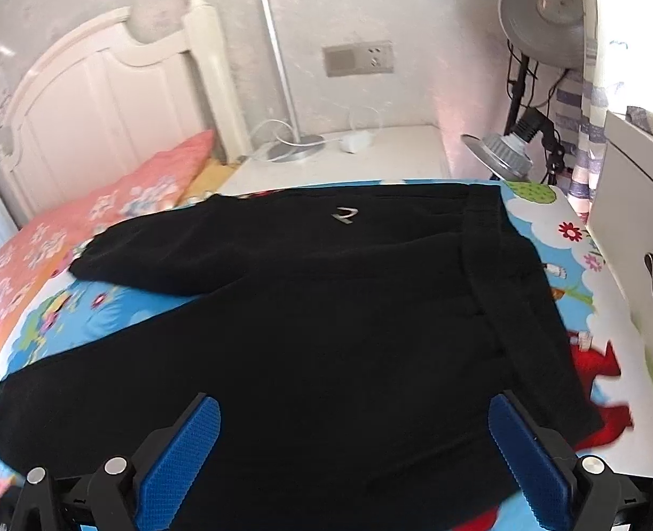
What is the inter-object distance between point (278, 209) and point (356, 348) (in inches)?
10.44

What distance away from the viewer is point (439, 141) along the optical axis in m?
0.703

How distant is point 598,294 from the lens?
26.5 centimetres

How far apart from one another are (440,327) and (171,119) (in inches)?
38.07

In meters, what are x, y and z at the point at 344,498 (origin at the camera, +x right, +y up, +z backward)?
(0.009, -0.154, -0.180)

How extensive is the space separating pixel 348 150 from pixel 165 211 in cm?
41.2

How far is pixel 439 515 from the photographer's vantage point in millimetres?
156

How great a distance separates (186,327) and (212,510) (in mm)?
188

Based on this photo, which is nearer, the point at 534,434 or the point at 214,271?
the point at 534,434

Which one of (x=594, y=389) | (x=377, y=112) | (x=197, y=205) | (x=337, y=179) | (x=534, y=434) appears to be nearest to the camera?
(x=534, y=434)

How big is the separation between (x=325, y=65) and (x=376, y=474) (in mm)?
865

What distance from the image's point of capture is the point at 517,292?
26.3 centimetres

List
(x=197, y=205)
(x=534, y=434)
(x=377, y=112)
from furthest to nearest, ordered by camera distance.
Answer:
1. (x=377, y=112)
2. (x=197, y=205)
3. (x=534, y=434)

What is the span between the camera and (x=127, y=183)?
81.4 centimetres

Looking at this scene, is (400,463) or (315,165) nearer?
(400,463)

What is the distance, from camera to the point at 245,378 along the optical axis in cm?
26.4

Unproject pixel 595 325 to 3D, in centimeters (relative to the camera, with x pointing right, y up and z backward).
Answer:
(26.3, -5.1, -24.0)

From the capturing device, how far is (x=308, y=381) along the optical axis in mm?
251

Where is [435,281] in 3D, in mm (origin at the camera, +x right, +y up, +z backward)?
(100, -13, -293)

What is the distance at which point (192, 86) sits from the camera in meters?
0.780

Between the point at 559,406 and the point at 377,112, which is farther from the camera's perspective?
the point at 377,112

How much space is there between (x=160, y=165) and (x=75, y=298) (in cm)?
43.7

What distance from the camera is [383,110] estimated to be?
2.625ft
